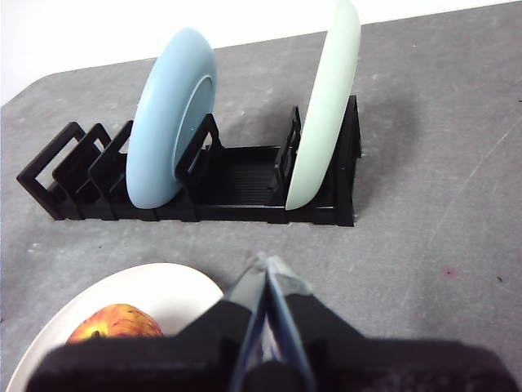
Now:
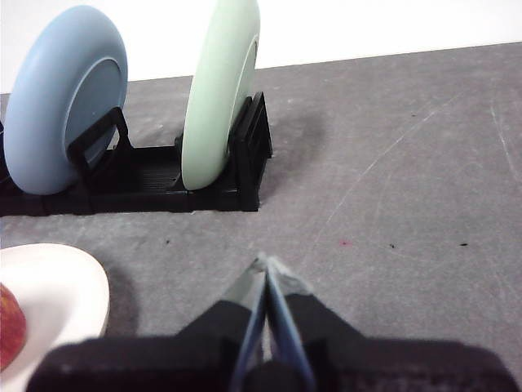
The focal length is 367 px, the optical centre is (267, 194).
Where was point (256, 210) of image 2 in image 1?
[352, 225]
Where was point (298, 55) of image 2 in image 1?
[380, 11]
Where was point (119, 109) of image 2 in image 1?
[211, 114]
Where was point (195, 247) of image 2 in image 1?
[297, 265]
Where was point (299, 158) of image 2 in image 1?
[392, 158]
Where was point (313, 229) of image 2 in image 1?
[414, 252]
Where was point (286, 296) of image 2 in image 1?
on the gripper
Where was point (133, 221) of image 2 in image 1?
[235, 231]
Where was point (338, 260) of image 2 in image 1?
[443, 292]
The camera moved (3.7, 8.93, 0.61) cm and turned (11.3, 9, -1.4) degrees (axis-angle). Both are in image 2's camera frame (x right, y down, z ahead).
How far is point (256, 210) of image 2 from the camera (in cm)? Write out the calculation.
In image 1: (352, 225)
Lens distortion: small
With the camera's turn undone = (352, 225) rotated by (-11.3, -9, 1.4) degrees = (293, 300)
Disparity in y = 300 − 210 = 90 px
Pixels from centre = 300 − 194 = 106 px
Depth = (focal length × move down − pixels from centre × move ahead) ÷ disparity = (367 × 8.93 − 106 × 0.61) ÷ 90 = (3277.31 − 64.66) ÷ 90 = 3212.65 ÷ 90 = 35.7 cm
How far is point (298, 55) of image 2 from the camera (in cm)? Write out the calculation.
In image 1: (380, 11)
Lens distortion: small
With the camera's turn undone = (380, 11) rotated by (-11.3, -9, 1.4) degrees = (317, 101)
Disparity in y = 101 − 55 = 46 px
Pixels from centre = 101 − 194 = -93 px
Depth = (focal length × move down − pixels from centre × move ahead) ÷ disparity = (367 × 8.93 − (-93) × 0.61) ÷ 46 = (3277.31 − (-56.73)) ÷ 46 = 3334.04 ÷ 46 = 72.5 cm
